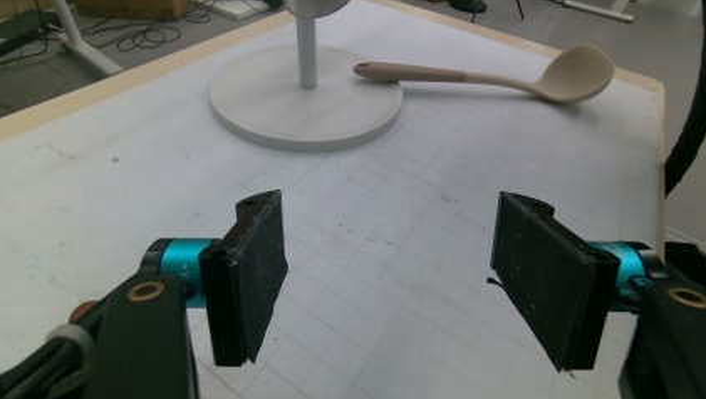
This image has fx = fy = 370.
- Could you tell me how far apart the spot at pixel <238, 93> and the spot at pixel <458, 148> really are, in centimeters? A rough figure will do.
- Around 23cm, point to point.
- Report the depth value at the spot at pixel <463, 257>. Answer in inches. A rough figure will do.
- About 11in.
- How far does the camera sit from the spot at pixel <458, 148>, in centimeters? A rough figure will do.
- That's 36cm.
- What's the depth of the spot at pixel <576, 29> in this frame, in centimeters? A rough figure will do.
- I'd say 253cm.
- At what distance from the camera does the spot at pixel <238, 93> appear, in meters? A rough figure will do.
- Its depth is about 0.38m.
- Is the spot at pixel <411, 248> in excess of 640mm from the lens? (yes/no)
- no
